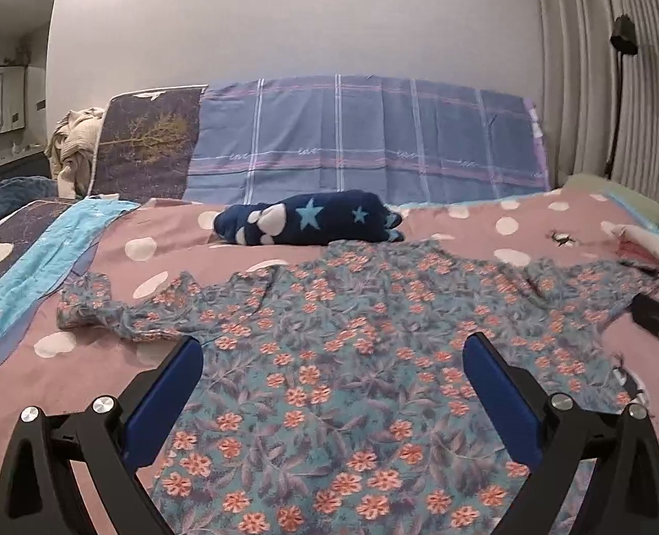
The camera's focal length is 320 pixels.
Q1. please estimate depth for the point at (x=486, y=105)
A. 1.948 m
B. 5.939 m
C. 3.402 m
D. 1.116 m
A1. D. 1.116 m

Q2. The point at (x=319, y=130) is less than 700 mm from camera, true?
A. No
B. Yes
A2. A. No

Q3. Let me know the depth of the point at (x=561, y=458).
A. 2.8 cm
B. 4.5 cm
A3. B. 4.5 cm

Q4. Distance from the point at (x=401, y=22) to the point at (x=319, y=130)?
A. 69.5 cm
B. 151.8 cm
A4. A. 69.5 cm

